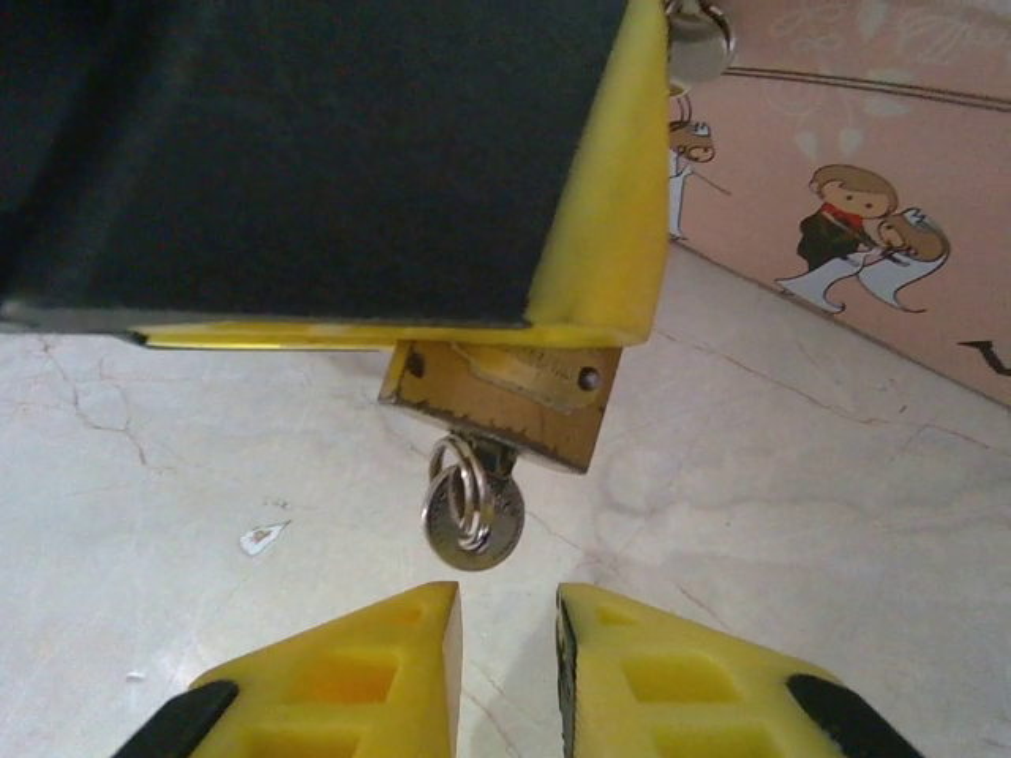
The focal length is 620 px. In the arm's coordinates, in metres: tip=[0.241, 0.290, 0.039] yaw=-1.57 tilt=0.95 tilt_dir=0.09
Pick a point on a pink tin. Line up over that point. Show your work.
Pink tin: pixel (855, 142)
Where the gripper would land: (526, 634)
Offset right in the image: about 0.059 m
Offset up in the image: about 0.066 m
Image right, in the arm's axes = (cos(yaw), sin(yaw)) = (cos(-1.57), sin(-1.57)) = (0.001, -1.000)
Image up, in the arm's axes = (-sin(yaw), cos(yaw)) = (1.000, 0.001)
Move = offset right * image right + offset up * image up = 0.059 * (0.001, -1.000) + 0.066 * (1.000, 0.001) = (0.066, -0.059) m
Goal = tip + move = (0.241, 0.290) + (0.066, -0.059) = (0.307, 0.231) m
Length of the move = sqrt(0.066^2 + (-0.059)^2) = 0.089 m
Already lined up (within 0.02 m)? 0.089 >= 0.02, so no
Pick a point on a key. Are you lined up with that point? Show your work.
Key: pixel (487, 534)
Where the gripper would land: (526, 634)
Offset right in the image: about 0.000 m
Offset up in the image: about 0.008 m
Image right, in the arm's axes = (cos(yaw), sin(yaw)) = (cos(-1.57), sin(-1.57)) = (0.001, -1.000)
Image up, in the arm's axes = (-sin(yaw), cos(yaw)) = (1.000, 0.001)
Move = offset right * image right + offset up * image up = 0.000 * (0.001, -1.000) + 0.008 * (1.000, 0.001) = (0.008, 0.000) m
Goal = tip + move = (0.241, 0.290) + (0.008, 0.000) = (0.249, 0.290) m
Length of the move = sqrt(0.008^2 + 0.000^2) = 0.008 m
Lined up (within 0.02 m)? 0.008 < 0.02, so yes
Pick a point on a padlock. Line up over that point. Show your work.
Padlock: pixel (503, 405)
Where the gripper would land: (526, 634)
Offset right in the image: about 0.004 m
Offset up in the image: about 0.021 m
Image right, in the arm's axes = (cos(yaw), sin(yaw)) = (cos(-1.57), sin(-1.57)) = (0.001, -1.000)
Image up, in the arm's axes = (-sin(yaw), cos(yaw)) = (1.000, 0.001)
Move = offset right * image right + offset up * image up = 0.004 * (0.001, -1.000) + 0.021 * (1.000, 0.001) = (0.021, -0.004) m
Goal = tip + move = (0.241, 0.290) + (0.021, -0.004) = (0.262, 0.286) m
Length of the move = sqrt(0.021^2 + (-0.004)^2) = 0.021 m
Already lined up (within 0.02 m)? 0.021 >= 0.02, so no
